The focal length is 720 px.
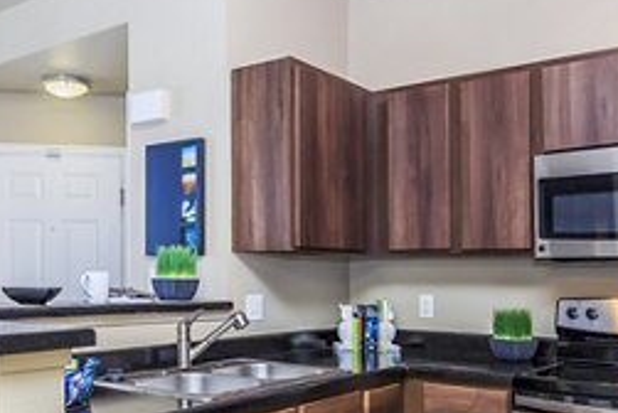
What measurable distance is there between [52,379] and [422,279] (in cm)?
259

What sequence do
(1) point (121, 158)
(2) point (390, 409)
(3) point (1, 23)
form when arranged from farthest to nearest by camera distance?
(1) point (121, 158)
(3) point (1, 23)
(2) point (390, 409)

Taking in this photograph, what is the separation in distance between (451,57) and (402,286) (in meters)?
1.13

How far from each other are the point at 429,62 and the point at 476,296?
3.83 ft

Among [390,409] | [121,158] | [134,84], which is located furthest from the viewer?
[121,158]

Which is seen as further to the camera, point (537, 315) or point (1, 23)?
point (1, 23)

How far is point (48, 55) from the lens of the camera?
398cm

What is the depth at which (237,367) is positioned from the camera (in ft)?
9.37

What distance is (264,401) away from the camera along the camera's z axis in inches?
84.6

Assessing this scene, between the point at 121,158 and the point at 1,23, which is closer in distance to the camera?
the point at 1,23

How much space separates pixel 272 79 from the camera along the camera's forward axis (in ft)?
9.90

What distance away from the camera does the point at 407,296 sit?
3708 mm

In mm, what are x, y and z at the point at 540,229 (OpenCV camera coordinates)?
(900, 109, 3055)

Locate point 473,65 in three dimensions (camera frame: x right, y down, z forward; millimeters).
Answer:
(749, -645, 3674)

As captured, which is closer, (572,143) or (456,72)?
(572,143)

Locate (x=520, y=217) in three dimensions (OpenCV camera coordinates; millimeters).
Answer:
(840, 61, 3116)

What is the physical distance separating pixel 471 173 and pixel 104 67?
2.26m

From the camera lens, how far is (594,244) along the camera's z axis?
9.62ft

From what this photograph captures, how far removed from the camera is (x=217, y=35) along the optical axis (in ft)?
10.4

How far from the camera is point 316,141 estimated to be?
3.10 m

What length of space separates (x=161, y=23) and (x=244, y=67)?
54 centimetres

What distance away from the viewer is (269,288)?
3275 mm

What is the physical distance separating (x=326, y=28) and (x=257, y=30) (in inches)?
24.8
